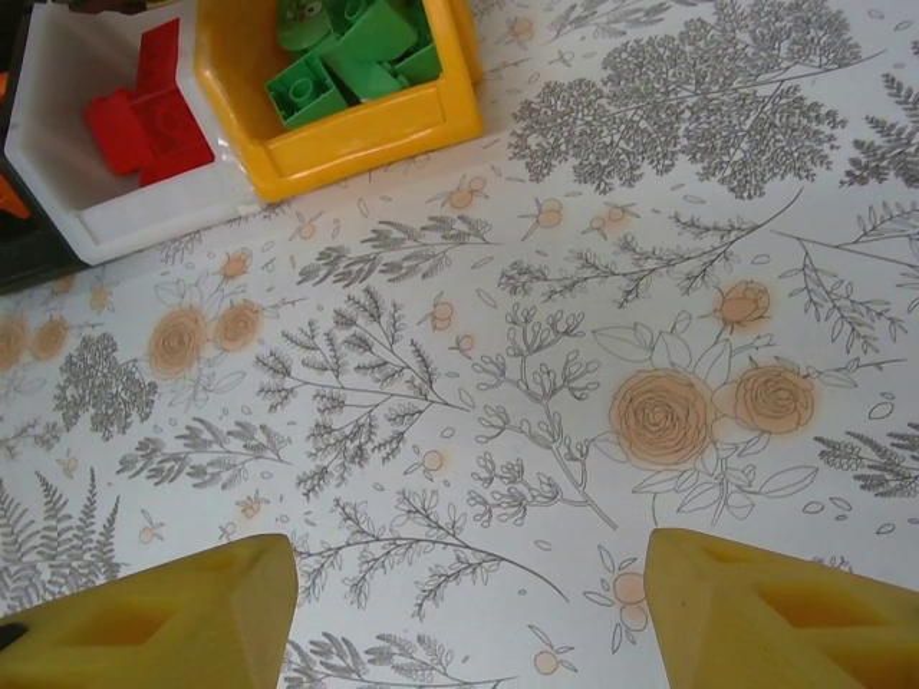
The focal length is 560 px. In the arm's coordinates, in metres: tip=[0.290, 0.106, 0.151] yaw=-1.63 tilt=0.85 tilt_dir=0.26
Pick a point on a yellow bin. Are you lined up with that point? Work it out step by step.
Yellow bin: at (361, 137)
Where the gripper would land if it went straight down: (588, 553)
Error right in the picture ~ -0.083 m
Error up in the picture ~ 0.186 m
Picture right, in the arm's axes = (cos(yaw), sin(yaw)) = (cos(-1.63), sin(-1.63)) = (-0.059, -0.998)
Picture up, in the arm's axes = (-sin(yaw), cos(yaw)) = (0.998, -0.059)
Move = error right * picture right + error up * picture up = -0.083 * (-0.059, -0.998) + 0.186 * (0.998, -0.059) = (0.191, 0.072) m
New position = tip + move = (0.290, 0.106) + (0.191, 0.072) = (0.481, 0.178) m
Distance to move = sqrt(0.191**2 + 0.072**2) = 0.204 m
Lined up (within 0.02 m)? 0.204 >= 0.02, so no
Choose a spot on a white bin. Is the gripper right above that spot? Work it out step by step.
White bin: at (145, 216)
Where the gripper would land if it went straight down: (588, 553)
Error right in the picture ~ -0.211 m
Error up in the picture ~ 0.171 m
Picture right, in the arm's axes = (cos(yaw), sin(yaw)) = (cos(-1.63), sin(-1.63)) = (-0.059, -0.998)
Picture up, in the arm's axes = (-sin(yaw), cos(yaw)) = (0.998, -0.059)
Move = error right * picture right + error up * picture up = -0.211 * (-0.059, -0.998) + 0.171 * (0.998, -0.059) = (0.183, 0.200) m
New position = tip + move = (0.290, 0.106) + (0.183, 0.200) = (0.473, 0.306) m
Distance to move = sqrt(0.183**2 + 0.200**2) = 0.271 m
Lined up (within 0.02 m)? 0.271 >= 0.02, so no
